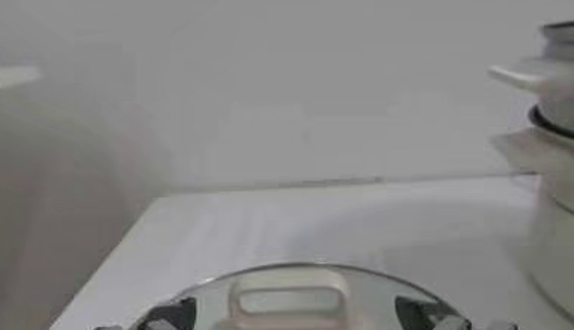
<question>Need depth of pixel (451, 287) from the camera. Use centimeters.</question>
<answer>45.9 cm</answer>
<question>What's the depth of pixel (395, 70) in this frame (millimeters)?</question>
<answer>718 mm</answer>
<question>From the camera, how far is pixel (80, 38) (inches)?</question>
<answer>28.4 in</answer>
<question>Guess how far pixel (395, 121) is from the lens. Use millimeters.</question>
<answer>740 mm</answer>
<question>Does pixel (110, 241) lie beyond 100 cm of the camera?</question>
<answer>nope</answer>
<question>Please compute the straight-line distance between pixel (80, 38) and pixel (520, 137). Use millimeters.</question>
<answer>600 mm</answer>
